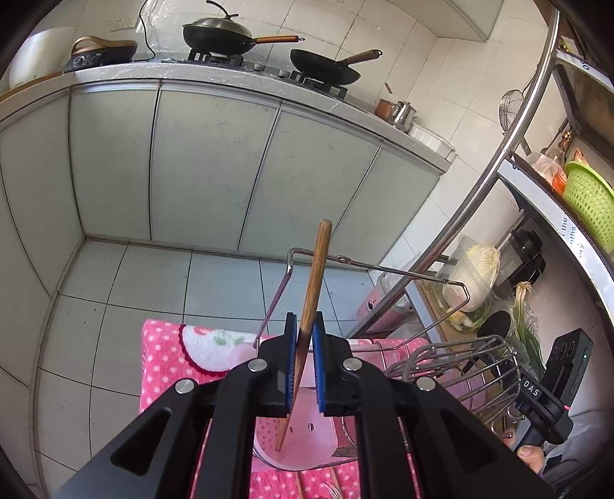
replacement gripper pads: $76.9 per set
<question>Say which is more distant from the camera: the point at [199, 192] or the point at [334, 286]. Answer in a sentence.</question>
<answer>In terms of distance to the camera, between the point at [199, 192] and the point at [334, 286] the larger belongs to the point at [334, 286].</answer>
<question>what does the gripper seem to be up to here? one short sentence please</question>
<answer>it seems to be moving a wooden stick at a pink container by the dish rack.</answer>
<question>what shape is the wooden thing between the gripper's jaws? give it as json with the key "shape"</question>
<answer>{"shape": "long and thin, like a stick"}</answer>
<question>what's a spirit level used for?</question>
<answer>checking if a surface is level</answer>
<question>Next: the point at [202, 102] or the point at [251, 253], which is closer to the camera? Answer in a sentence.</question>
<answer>The point at [202, 102] and the point at [251, 253] differ in depth, and the closer of them is the point at [202, 102].</answer>
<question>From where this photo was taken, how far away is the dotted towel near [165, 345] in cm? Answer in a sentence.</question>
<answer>The picture puts the dotted towel near [165, 345] at a depth of 25.6 cm.</answer>
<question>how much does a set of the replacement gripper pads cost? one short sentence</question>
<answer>a set of the replacement gripper pads costs $76.9.</answer>
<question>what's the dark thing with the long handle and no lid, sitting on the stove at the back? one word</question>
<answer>pan</answer>
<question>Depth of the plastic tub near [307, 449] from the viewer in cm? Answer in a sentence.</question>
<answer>The scene depth at the plastic tub near [307, 449] is 12.2 cm.</answer>
